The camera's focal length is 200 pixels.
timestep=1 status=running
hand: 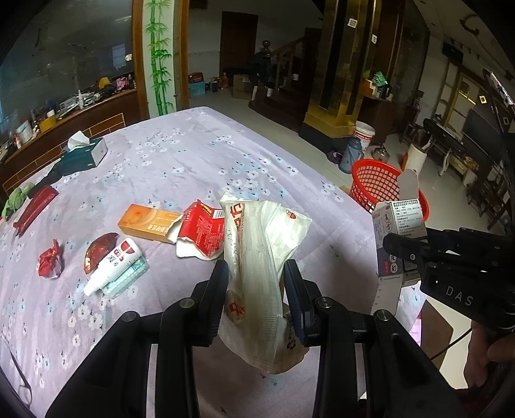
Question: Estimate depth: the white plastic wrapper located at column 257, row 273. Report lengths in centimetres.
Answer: 10.2

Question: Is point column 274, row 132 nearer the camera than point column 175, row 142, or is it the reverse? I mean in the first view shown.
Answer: point column 175, row 142

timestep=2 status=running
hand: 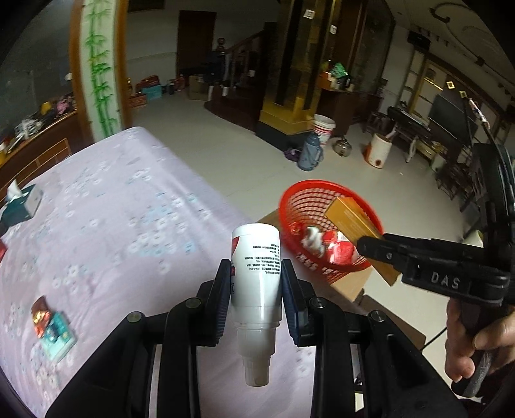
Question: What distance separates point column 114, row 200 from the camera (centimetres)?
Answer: 33.4

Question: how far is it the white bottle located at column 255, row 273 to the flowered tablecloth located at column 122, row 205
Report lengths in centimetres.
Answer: 35.1

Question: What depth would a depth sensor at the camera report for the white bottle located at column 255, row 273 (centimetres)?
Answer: 10.3

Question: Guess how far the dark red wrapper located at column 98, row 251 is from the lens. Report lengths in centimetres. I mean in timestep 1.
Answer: 19.1

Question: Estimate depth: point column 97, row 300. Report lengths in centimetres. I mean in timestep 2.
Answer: 20.0

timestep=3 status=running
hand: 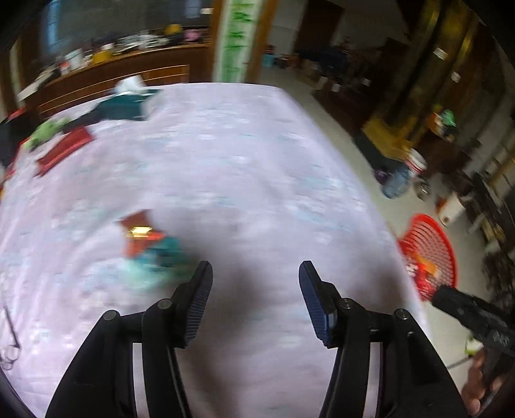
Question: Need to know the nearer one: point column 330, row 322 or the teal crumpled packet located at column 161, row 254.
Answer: point column 330, row 322

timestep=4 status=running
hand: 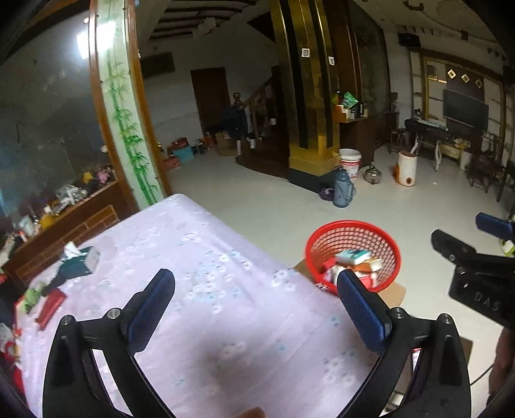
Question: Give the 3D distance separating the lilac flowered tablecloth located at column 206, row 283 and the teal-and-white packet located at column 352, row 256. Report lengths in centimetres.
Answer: 32.4

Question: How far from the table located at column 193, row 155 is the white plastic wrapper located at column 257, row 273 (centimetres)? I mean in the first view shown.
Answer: 39.4

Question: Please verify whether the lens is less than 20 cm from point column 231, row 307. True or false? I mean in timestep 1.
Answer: True

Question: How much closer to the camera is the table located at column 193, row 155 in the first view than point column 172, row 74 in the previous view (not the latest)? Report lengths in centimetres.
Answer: 31.5

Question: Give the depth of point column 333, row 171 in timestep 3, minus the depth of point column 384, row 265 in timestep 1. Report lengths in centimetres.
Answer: 22.2

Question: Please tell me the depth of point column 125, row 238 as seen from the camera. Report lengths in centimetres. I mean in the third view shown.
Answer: 22.6

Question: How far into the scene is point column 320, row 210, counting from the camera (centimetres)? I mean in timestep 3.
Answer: 31.7

